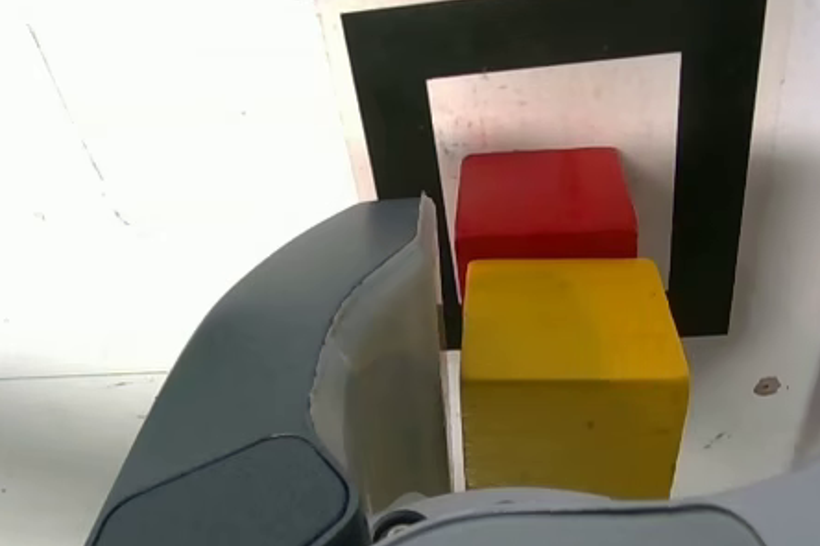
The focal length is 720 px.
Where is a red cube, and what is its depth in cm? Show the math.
Position in the image: (547, 207)
Edges: (454, 230), (626, 187)
Span in the image = sqrt((626 - 454)^2 + (230 - 187)^2) = 177 px
Actual span ≈ 4.2 cm
Distance = focal length * actual span / span in the image = 720 * 4.2 / 177 = 17.1 cm
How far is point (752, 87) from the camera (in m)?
0.173
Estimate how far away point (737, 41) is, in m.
0.167
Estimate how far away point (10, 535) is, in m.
0.313
